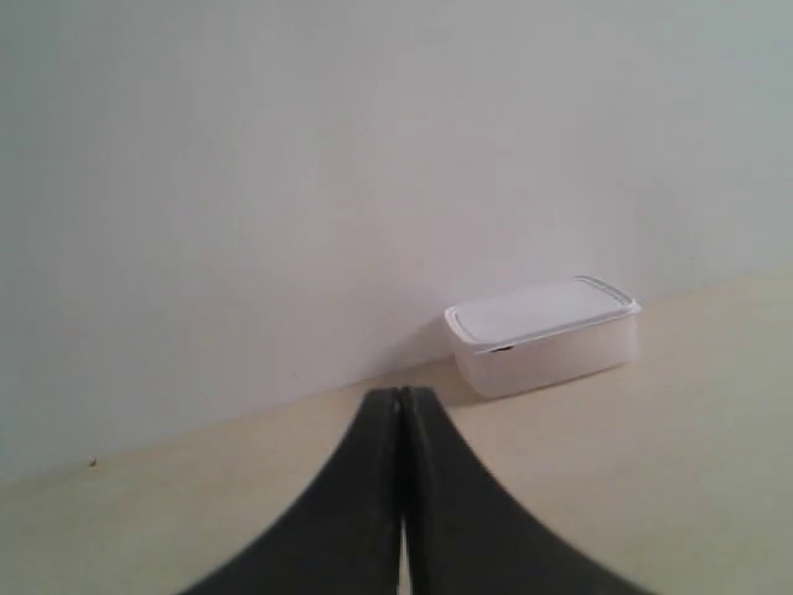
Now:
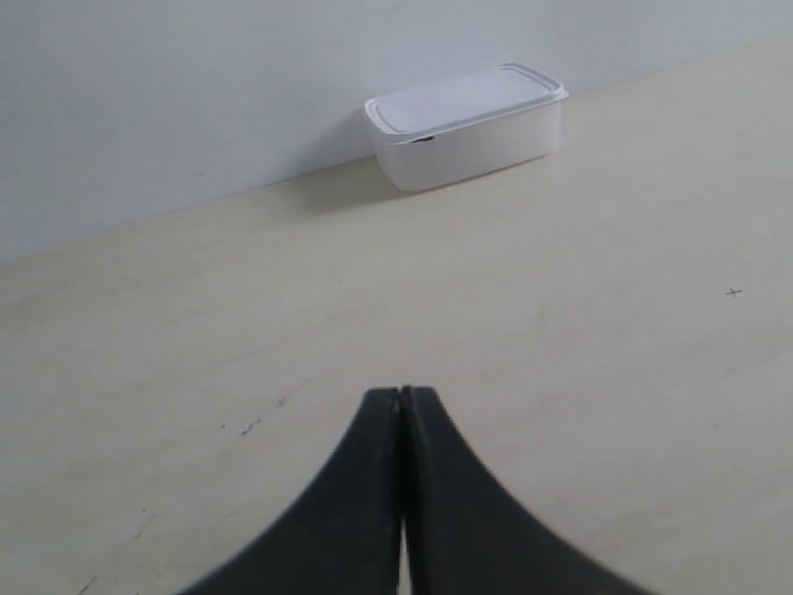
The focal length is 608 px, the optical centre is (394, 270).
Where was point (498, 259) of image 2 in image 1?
[586, 477]
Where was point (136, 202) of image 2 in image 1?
[230, 401]
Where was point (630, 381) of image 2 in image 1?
out of view
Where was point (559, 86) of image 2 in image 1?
[631, 300]
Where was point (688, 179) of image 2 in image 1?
[776, 396]
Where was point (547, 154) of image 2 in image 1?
[625, 363]
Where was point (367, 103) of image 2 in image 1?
[447, 311]
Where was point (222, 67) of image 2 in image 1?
[319, 281]
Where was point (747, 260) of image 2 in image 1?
out of view
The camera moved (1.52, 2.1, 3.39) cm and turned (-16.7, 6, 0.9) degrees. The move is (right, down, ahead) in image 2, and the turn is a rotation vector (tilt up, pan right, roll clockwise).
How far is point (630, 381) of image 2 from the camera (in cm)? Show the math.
Same point in image 1: out of view, so can't triangulate
Depth by eye: about 35.0 cm
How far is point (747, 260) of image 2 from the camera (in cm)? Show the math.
Same point in image 1: out of view, so can't triangulate
Depth by eye: about 42.2 cm
